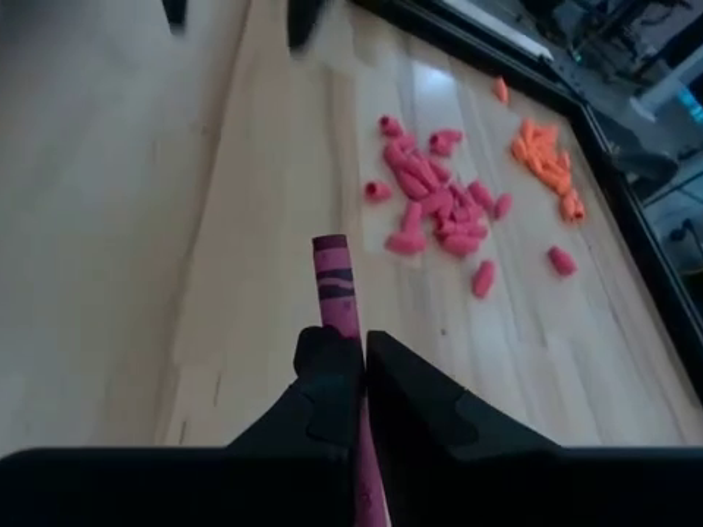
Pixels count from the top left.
### How much distance separates the camera from the point at (69, 217)? Roughly is fine. Answer in a sentence.
I'd estimate 20 centimetres.

### what is distance of the point at (194, 131) to the camera
Roughly is fine. Answer in a sentence.
It's 26 centimetres away.

### Estimate the real-world distance between the point at (355, 65) and the point at (134, 388). Roughly is fine. Answer in a sentence.
I get 32 centimetres.

### Measured from the camera, is the point at (472, 75) farther than the point at (205, 404)? Yes or no?
yes

### Let me know the depth of the point at (134, 388). Roughly is fine. Answer in a sentence.
It's about 17 centimetres away.

